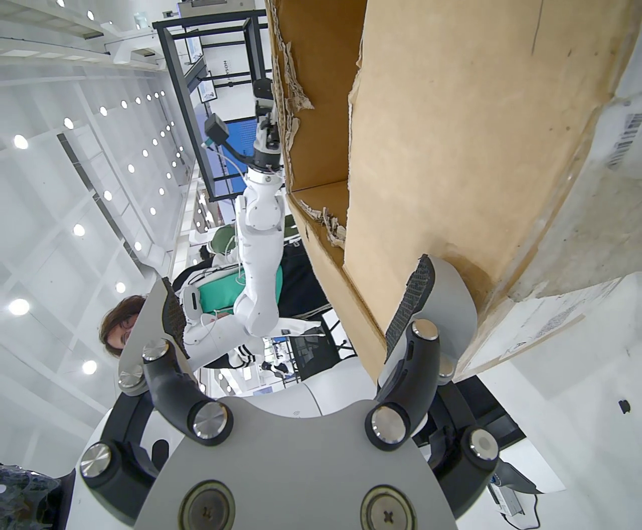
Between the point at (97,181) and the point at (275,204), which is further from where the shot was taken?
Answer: That would be the point at (97,181).
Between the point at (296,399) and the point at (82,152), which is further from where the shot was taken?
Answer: That would be the point at (82,152).
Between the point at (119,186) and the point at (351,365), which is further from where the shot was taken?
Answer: That would be the point at (119,186).
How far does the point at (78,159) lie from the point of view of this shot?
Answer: Around 12.9 feet.
